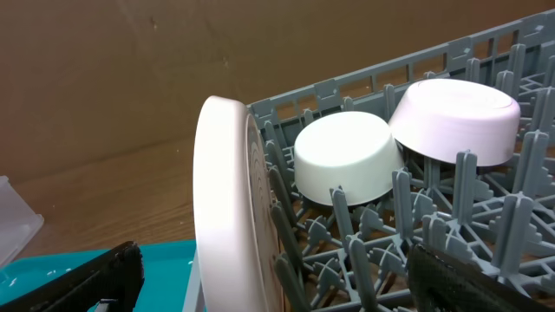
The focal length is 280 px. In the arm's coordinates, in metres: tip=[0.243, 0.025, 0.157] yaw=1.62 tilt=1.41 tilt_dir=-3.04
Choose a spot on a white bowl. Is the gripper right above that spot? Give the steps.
White bowl: pixel (455, 116)
Where the gripper would land: below the image
Error right in the image ≈ 0.143 m
Error up in the image ≈ 0.166 m
Image right, in the arm's axes = (cos(yaw), sin(yaw)) = (cos(1.62), sin(1.62)) = (-0.049, 0.999)
Image up, in the arm's axes = (-sin(yaw), cos(yaw)) = (-0.999, -0.049)
Move = error right · image right + error up · image up = 0.143 · (-0.049, 0.999) + 0.166 · (-0.999, -0.049) = (-0.173, 0.135) m
Target = tip + move = (0.243, 0.025) + (-0.173, 0.135) = (0.070, 0.160) m
Distance to move = √((-0.173)² + 0.135²) = 0.219 m
Lined up (within 0.02 m)? 0.219 ≥ 0.02, so no
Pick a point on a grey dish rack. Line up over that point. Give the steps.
Grey dish rack: pixel (461, 211)
Where the gripper would land: below the image
Error right in the image ≈ 0.127 m
Error up in the image ≈ 0.117 m
Image right, in the arm's axes = (cos(yaw), sin(yaw)) = (cos(1.62), sin(1.62)) = (-0.049, 0.999)
Image up, in the arm's axes = (-sin(yaw), cos(yaw)) = (-0.999, -0.049)
Move = error right · image right + error up · image up = 0.127 · (-0.049, 0.999) + 0.117 · (-0.999, -0.049) = (-0.123, 0.121) m
Target = tip + move = (0.243, 0.025) + (-0.123, 0.121) = (0.120, 0.146) m
Distance to move = √((-0.123)² + 0.121²) = 0.173 m
Lined up before the move (within 0.02 m)? 0.173 ≥ 0.02, so no
